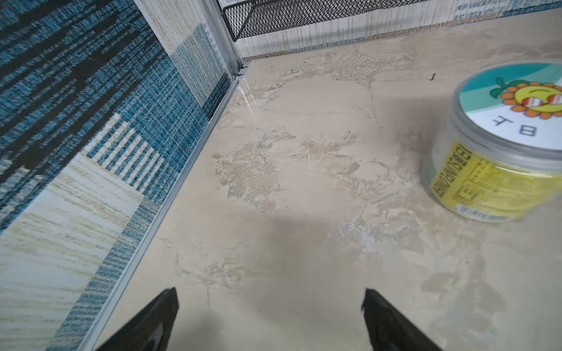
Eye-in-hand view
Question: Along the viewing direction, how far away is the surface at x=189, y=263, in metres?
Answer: Maybe 0.228 m.

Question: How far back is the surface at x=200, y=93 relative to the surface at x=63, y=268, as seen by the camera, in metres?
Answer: Approximately 0.190 m.

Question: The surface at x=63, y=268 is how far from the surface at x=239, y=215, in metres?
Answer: About 0.225 m, straight-line.

